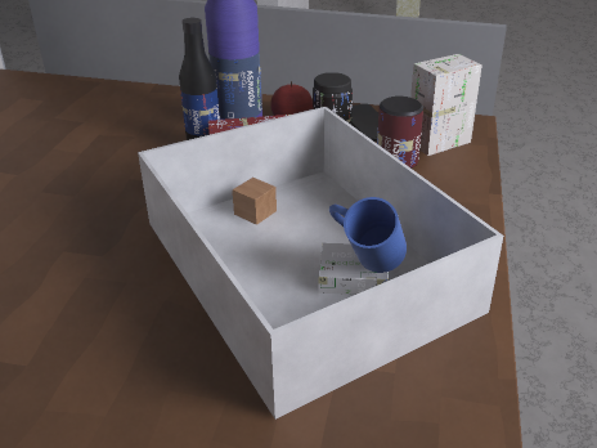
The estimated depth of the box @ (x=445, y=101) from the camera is 1.065 m.
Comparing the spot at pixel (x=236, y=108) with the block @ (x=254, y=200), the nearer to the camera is the block @ (x=254, y=200).
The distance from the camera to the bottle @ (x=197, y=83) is 1.044 m.
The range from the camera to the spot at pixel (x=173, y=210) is 0.808 m.
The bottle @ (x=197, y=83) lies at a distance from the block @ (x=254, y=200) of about 0.251 m.
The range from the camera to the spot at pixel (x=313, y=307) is 0.805 m.
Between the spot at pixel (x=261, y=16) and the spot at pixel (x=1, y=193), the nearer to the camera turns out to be the spot at pixel (x=1, y=193).
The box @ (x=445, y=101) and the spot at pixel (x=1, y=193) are 0.730 m apart.
